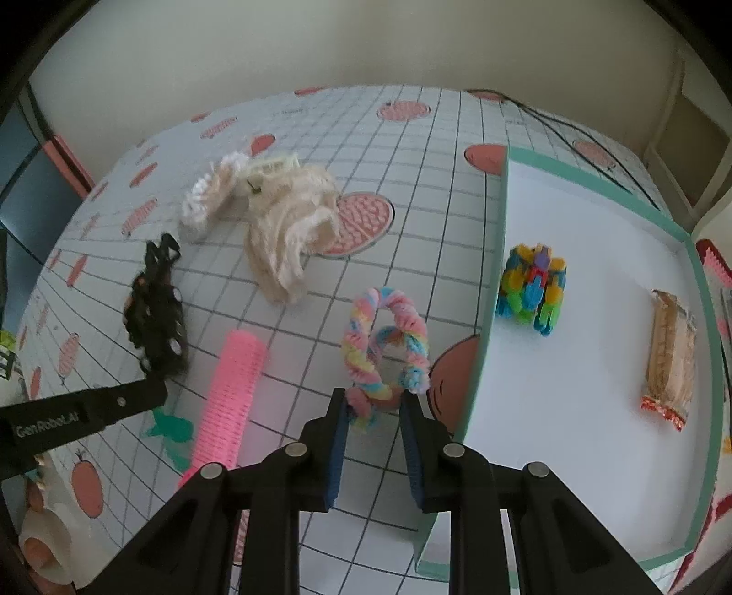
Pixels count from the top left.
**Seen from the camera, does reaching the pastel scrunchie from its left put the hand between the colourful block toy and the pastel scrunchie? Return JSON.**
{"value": "no"}

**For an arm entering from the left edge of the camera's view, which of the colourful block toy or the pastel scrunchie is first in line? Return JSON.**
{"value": "the pastel scrunchie"}

